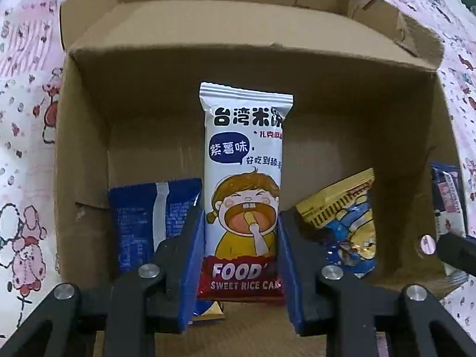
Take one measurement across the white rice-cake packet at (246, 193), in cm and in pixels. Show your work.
Real size ~ 3.2 cm
Edges: (203, 191), (279, 195)
Apparent size = sqrt((279 - 203)**2 + (195 - 191)**2) = 76 px
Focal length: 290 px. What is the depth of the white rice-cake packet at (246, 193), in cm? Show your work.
Depth = focal length * real size / apparent size = 290 * 3.2 / 76 = 12.2 cm
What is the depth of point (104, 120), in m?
0.209
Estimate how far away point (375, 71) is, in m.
0.194
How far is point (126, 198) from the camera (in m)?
0.201
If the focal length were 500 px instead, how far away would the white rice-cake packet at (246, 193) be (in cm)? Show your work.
Depth = focal length * real size / apparent size = 500 * 3.2 / 76 = 21.1 cm
